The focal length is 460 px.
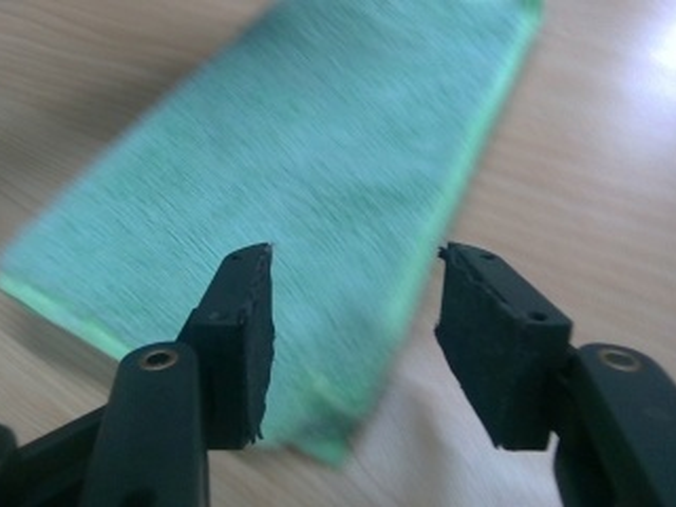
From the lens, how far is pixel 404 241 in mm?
161

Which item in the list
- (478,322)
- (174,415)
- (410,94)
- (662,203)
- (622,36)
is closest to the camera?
(174,415)

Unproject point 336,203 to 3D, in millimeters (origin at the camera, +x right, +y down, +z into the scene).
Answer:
(-1, -18, 170)

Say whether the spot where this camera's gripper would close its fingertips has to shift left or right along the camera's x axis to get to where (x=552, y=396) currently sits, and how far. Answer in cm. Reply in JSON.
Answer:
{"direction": "right", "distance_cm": 2.9}

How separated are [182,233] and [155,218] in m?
0.014

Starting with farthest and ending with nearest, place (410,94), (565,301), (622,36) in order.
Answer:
1. (622,36)
2. (410,94)
3. (565,301)

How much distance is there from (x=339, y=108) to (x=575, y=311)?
4.86 inches

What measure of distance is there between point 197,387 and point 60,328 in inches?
4.40

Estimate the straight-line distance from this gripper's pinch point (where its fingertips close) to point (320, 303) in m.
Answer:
0.040

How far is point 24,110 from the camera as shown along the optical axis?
221 millimetres

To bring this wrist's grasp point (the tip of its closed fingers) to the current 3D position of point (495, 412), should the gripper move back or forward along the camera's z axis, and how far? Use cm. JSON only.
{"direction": "back", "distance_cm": 3.4}

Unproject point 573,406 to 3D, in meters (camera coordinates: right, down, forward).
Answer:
(0.034, 0.022, 0.068)

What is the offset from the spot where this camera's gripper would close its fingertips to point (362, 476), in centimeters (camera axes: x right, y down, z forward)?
(0.2, 5.1, 0.6)

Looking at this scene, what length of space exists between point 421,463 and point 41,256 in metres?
0.148

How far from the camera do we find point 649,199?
0.173 metres

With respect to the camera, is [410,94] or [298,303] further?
[410,94]

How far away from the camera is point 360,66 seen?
218 mm

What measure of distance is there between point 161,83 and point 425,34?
13.5 centimetres

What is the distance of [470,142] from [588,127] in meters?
0.055

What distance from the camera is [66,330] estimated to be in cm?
14.6

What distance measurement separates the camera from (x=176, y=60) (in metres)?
0.243

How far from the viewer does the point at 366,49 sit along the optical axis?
8.80 inches

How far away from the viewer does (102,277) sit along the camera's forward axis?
0.519ft

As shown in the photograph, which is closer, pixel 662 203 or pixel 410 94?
pixel 662 203

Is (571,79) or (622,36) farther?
(622,36)

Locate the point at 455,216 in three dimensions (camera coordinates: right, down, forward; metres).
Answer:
(0.043, -0.014, 0.171)

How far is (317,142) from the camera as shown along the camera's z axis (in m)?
0.190
